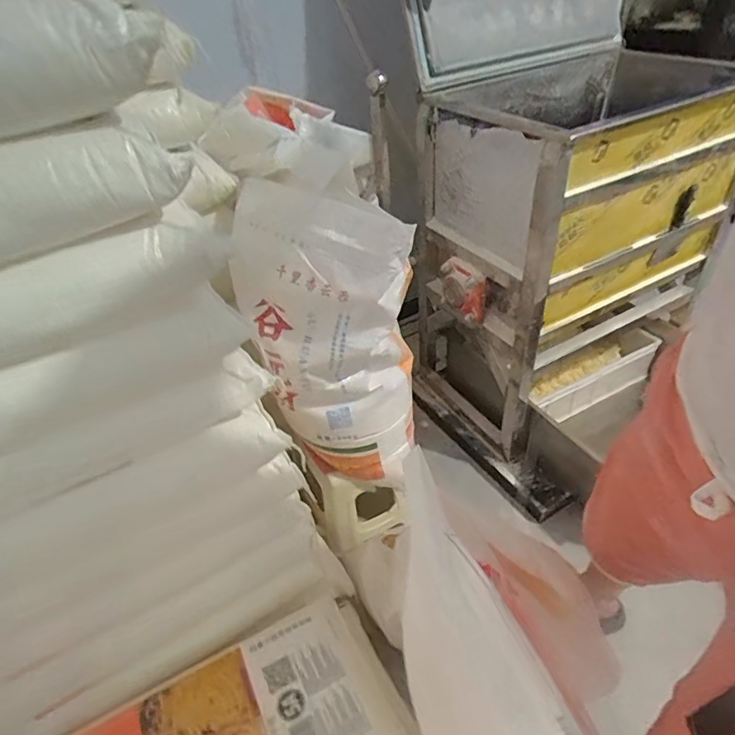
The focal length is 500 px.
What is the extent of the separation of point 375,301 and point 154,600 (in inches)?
25.05

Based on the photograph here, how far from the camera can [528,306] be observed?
110.7cm

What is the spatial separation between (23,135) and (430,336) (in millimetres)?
1265

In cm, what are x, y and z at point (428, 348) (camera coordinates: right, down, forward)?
(20.2, -6.2, 164.8)

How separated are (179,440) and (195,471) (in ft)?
0.21

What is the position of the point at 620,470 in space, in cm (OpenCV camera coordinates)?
(37.0, 15.0, 72.6)

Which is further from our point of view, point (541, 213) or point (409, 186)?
point (409, 186)

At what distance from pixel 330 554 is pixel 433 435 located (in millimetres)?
602

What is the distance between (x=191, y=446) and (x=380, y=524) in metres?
0.68

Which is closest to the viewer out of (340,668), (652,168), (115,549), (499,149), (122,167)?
(122,167)

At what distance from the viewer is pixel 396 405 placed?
1097mm

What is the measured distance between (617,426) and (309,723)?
1309 mm

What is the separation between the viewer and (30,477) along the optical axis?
632mm

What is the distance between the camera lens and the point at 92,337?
0.59 metres

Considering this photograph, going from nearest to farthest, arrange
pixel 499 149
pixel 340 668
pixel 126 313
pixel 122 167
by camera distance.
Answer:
pixel 122 167 < pixel 126 313 < pixel 340 668 < pixel 499 149

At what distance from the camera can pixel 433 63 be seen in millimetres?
1175

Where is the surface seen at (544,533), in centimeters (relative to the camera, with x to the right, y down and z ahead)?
(46.8, 43.7, 131.0)

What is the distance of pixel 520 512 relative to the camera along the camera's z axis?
1.34m

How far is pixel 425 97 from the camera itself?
1200 mm

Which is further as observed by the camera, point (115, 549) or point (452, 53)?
point (452, 53)

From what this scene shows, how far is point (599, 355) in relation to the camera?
1582 mm

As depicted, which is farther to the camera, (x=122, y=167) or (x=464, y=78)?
(x=464, y=78)

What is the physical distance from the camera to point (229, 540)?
0.86m
